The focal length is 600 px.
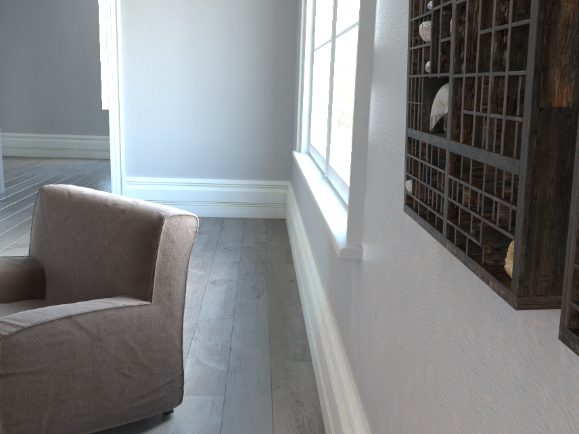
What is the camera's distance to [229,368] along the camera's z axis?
8.67 ft

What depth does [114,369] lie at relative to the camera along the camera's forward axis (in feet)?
6.36

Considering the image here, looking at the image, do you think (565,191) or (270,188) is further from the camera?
(270,188)

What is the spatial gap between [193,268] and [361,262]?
2461 mm

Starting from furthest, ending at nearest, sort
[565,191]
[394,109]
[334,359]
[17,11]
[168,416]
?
[17,11], [168,416], [334,359], [394,109], [565,191]

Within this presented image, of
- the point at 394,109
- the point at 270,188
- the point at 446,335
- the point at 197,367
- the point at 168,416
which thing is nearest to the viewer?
the point at 446,335

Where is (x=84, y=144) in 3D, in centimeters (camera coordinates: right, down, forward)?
(-320, -113, 939)

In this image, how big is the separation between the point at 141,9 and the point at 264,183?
187 centimetres

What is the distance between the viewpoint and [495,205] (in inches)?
24.9

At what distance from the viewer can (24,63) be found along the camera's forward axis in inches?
360

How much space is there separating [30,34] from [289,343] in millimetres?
8001

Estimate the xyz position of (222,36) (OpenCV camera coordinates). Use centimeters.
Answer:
(-59, -159, 533)

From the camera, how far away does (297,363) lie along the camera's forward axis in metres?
2.72

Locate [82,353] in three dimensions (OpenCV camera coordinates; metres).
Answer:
(-0.63, 0.42, 1.83)

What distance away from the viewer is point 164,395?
2.14 meters

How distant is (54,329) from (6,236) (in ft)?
10.9

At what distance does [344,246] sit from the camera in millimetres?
1757

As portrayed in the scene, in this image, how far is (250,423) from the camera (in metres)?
2.22

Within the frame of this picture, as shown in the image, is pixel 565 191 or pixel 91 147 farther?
pixel 91 147

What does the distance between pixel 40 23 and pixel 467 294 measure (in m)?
9.55

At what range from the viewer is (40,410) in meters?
1.75

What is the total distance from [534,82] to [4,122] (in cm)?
1001

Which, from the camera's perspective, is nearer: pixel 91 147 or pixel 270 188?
pixel 270 188
